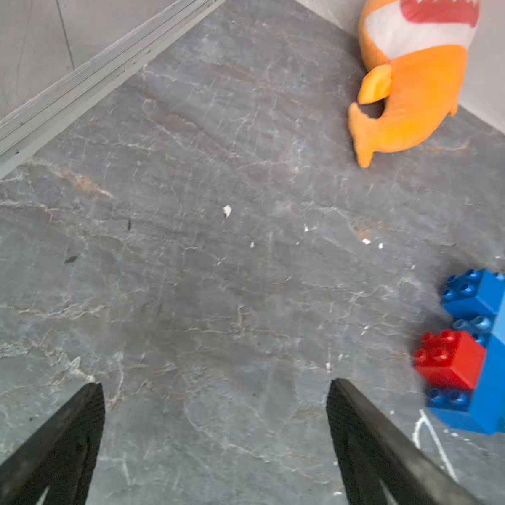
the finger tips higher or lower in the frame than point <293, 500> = higher
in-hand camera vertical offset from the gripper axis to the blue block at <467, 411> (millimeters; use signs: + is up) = -95
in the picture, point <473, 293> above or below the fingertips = above
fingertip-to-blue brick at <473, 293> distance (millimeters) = 245
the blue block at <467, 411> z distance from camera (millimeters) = 191
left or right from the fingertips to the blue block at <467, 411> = right
